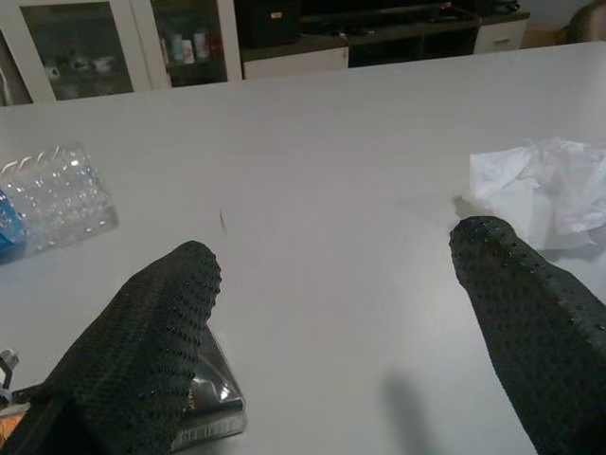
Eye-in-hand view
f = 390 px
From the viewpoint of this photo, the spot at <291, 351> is 180 millimetres away.
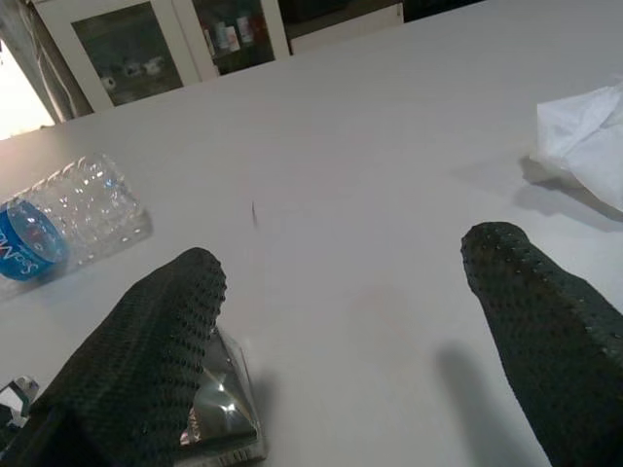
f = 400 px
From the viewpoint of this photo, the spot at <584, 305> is 65 millimetres away.
